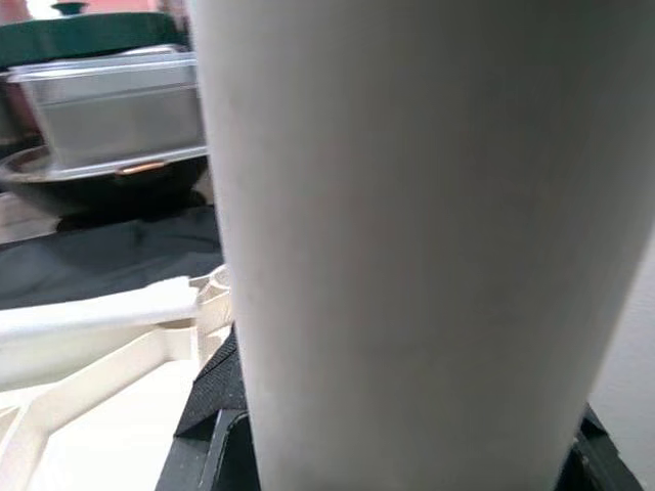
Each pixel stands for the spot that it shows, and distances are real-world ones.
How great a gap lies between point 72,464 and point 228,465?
0.712 ft

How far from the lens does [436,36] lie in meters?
0.039

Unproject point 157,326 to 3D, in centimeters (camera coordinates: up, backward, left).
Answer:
(-5.7, -27.8, 11.7)

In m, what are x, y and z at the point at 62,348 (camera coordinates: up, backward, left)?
(-0.069, -0.267, 0.174)

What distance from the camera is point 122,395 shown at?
25.7 centimetres

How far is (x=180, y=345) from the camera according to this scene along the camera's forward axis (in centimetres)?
27.9

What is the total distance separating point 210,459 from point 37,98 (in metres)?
0.614

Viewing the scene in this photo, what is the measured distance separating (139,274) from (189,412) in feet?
1.187

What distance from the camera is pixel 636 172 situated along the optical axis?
4.4 centimetres

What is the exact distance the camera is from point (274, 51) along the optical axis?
0.043m

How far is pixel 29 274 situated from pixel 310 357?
18.48 inches

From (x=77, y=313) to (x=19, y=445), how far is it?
0.078 meters

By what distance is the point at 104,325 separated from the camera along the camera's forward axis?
0.266m

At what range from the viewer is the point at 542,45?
3.9 centimetres

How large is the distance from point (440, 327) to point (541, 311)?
0.47 inches

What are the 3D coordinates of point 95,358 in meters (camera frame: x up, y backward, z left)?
(-0.076, -0.271, 0.155)

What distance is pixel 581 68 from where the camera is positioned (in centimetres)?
4.0

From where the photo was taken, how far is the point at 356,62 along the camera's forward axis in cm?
4.1
